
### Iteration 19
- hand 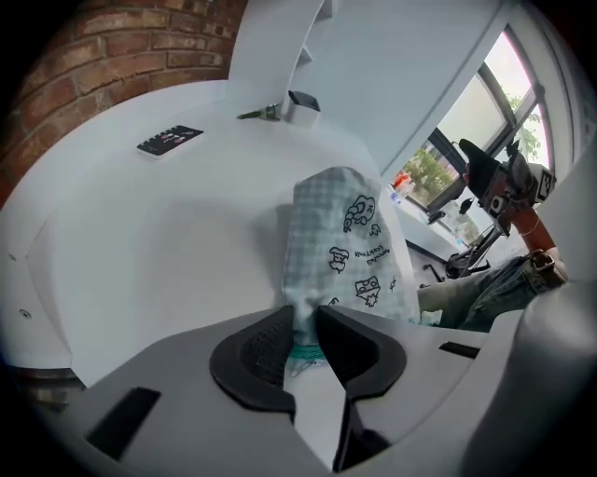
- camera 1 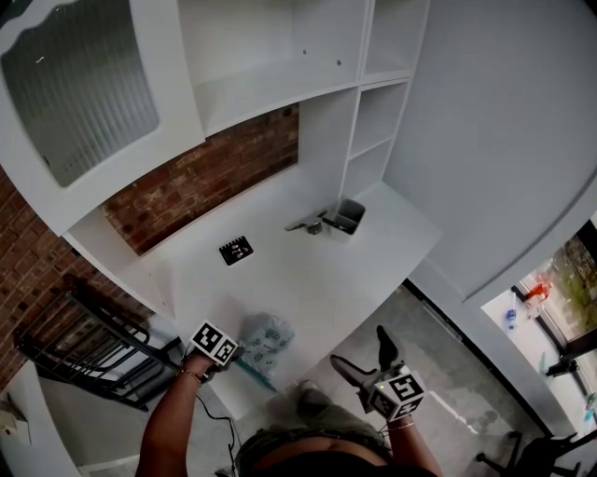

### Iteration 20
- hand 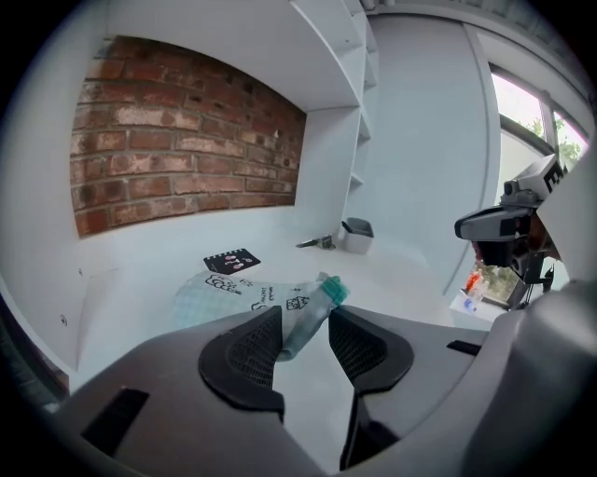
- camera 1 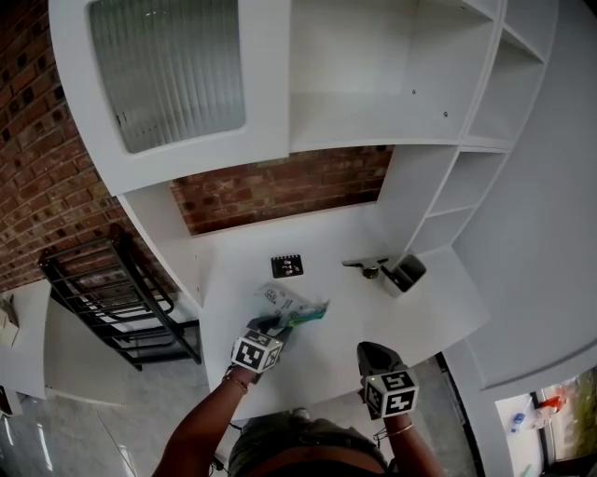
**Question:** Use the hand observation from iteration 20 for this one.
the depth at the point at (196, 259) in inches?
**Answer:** The camera is 10.0 inches from the point at (196, 259).

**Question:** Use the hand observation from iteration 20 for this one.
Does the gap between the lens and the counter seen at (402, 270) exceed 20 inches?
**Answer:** No.

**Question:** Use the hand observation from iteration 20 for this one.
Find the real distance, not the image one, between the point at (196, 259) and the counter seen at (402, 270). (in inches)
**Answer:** 21.0 inches or so.

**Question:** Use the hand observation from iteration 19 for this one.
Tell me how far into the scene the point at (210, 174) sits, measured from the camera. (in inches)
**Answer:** Approximately 6.1 inches.

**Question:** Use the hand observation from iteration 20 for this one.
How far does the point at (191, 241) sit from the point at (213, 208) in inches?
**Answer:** Around 6.2 inches, point to point.

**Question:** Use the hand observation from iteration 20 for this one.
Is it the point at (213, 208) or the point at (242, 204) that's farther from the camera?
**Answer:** The point at (242, 204), it's more distant.

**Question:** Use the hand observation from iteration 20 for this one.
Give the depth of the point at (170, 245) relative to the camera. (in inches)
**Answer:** Depth: 10.1 inches.

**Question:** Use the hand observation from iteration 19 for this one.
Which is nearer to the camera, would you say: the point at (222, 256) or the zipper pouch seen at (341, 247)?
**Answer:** The point at (222, 256) is nearer the lens.

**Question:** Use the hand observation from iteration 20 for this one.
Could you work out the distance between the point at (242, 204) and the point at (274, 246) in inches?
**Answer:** That's roughly 9.6 inches.

